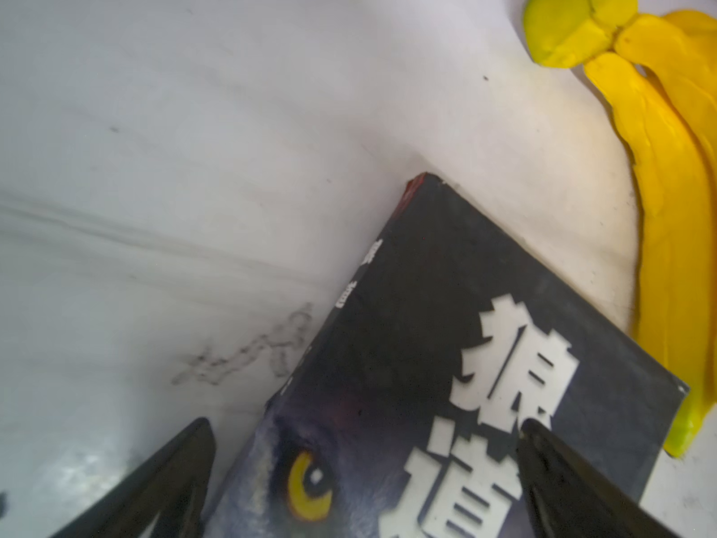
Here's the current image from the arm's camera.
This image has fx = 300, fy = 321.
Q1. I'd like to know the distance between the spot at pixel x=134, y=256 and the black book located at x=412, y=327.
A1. Around 8.9 centimetres

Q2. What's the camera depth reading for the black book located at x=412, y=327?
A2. Around 10.1 centimetres

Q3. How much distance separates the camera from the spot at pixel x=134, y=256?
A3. Around 9.5 centimetres

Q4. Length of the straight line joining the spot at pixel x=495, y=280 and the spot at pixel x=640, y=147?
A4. Around 13.9 centimetres

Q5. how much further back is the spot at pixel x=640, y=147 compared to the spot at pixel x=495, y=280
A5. Around 5.3 centimetres

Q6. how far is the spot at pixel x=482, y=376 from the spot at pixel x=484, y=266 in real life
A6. Around 3.7 centimetres

